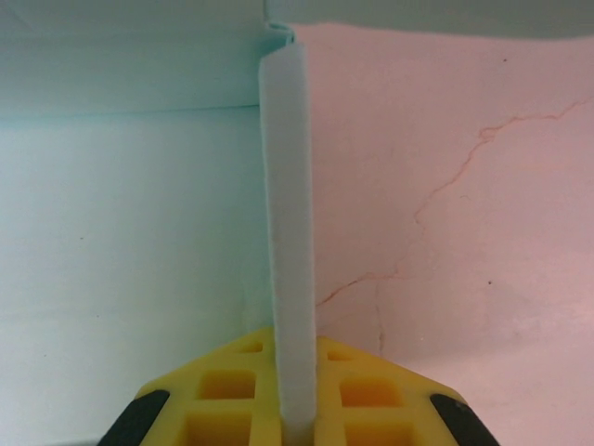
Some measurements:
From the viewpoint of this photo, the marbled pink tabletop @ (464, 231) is 100 millimeters away.
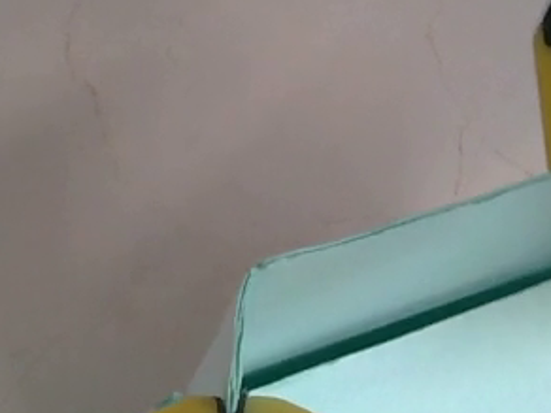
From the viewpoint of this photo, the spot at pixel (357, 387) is 123 millimeters away.
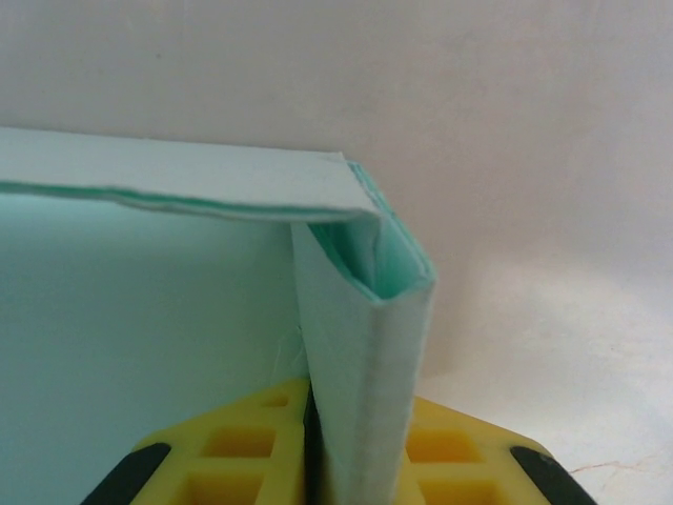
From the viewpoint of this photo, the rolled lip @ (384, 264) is 58 millimeters away.
